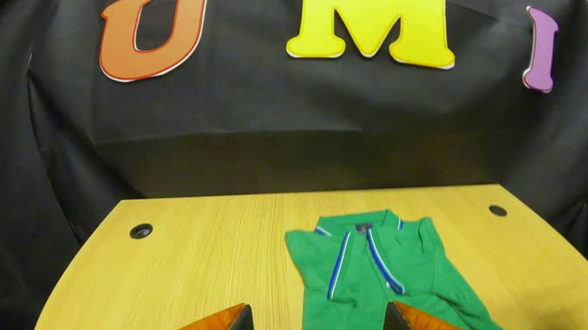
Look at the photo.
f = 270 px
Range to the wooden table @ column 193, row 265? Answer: Approximately 394 millimetres
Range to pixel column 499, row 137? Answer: Approximately 492 millimetres
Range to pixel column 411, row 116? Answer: Approximately 497 millimetres
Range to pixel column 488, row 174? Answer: Approximately 559 millimetres
